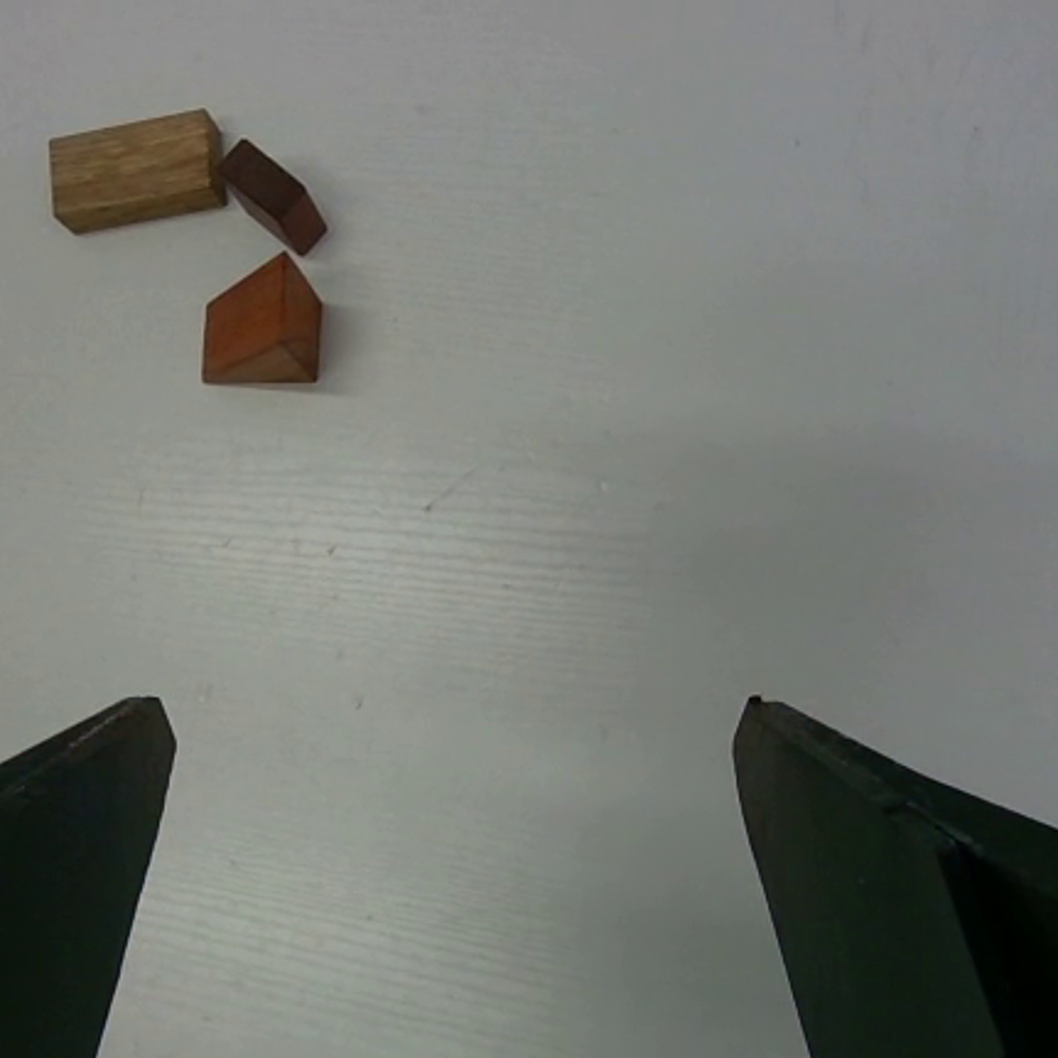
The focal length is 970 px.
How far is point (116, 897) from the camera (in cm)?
12.7
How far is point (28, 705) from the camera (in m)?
0.332
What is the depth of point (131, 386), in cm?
33.9
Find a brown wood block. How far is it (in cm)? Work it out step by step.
Pixel: (146, 170)
Edges: (128, 125), (146, 219)
Span in the image = sqrt((146 - 128)^2 + (219 - 125)^2) = 96 px
Physical span: about 3.2 cm
Depth = focal length * physical span / span in the image = 970 * 3.2 / 96 = 32.3 cm
